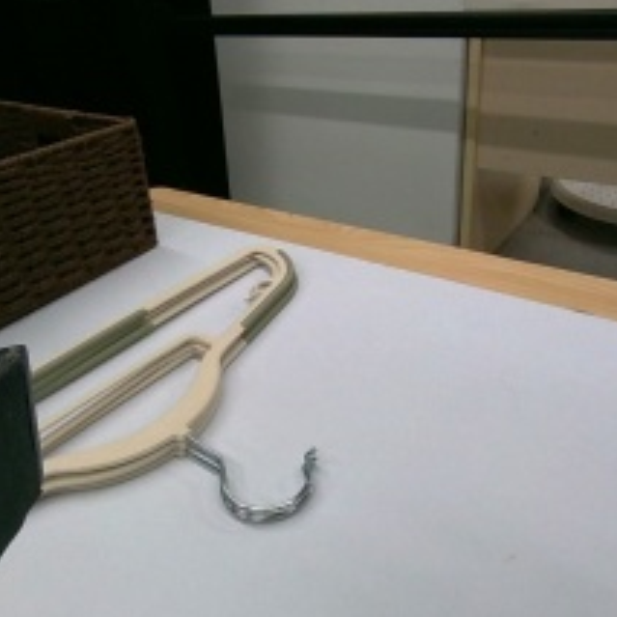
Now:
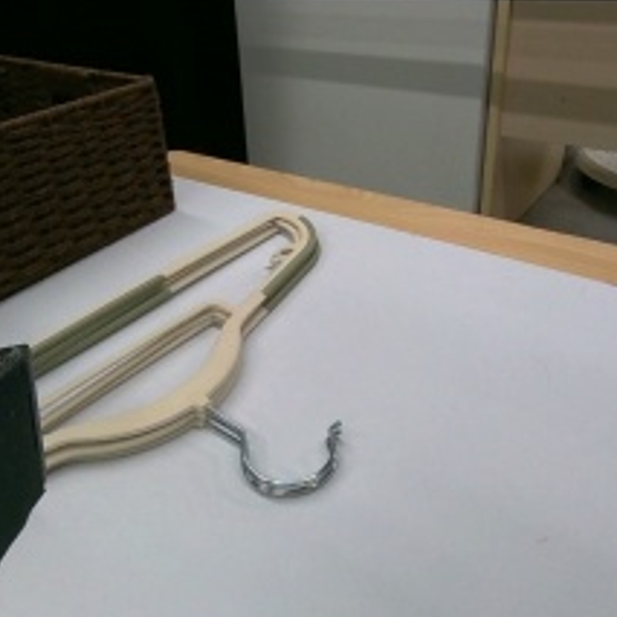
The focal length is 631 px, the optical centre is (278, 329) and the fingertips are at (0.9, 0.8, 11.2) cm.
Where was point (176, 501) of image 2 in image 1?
[157, 529]
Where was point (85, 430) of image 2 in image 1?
[68, 461]
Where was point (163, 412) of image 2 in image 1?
[145, 442]
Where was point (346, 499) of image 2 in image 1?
[322, 523]
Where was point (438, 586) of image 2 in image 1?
[413, 604]
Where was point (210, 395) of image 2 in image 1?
[190, 424]
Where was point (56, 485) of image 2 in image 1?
[38, 516]
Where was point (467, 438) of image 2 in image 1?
[440, 462]
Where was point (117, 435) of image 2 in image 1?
[99, 466]
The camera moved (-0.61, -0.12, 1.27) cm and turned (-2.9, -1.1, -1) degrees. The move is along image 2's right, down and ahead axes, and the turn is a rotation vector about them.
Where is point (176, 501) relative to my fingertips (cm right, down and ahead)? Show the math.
In image 1: (157, 529)
Lens distortion: small
Corrected for the turn = (157, 529) rotated by (2.9, 1.1, 1) degrees = (168, 492)
Disparity in y = 492 - 501 = -9 px, too small to triangulate
Depth ≈ 30.5 cm
Right of the camera = (x - centre x) * depth / focal length = (176 - 278) * 30.5 / 631 = -4.9 cm
Down from the camera = (y - centre y) * depth / focal length = (501 - 329) * 30.5 / 631 = 8.3 cm
From the fingertips = (right, down, depth) - fingertips = (-4.9, 8.3, 30.5) - (0.9, 0.8, 11.2) = (-5.8, 7.5, 19.3) cm
Between the fingers? no
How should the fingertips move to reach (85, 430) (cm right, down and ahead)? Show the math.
In image 1: (68, 461)
Lens distortion: small
Corrected for the turn = (68, 461) rotated by (2.9, 1.1, 1) degrees = (81, 424)
Disparity in y = 424 - 430 = -6 px, too small to triangulate
Depth ≈ 34.4 cm
Right of the camera = (x - centre x) * depth / focal length = (85 - 278) * 34.4 / 631 = -10.5 cm
Down from the camera = (y - centre y) * depth / focal length = (430 - 329) * 34.4 / 631 = 5.5 cm
From the fingertips = (right, down, depth) - fingertips = (-10.5, 5.5, 34.4) - (0.9, 0.8, 11.2) = (-11.4, 4.7, 23.2) cm
Between the fingers? no
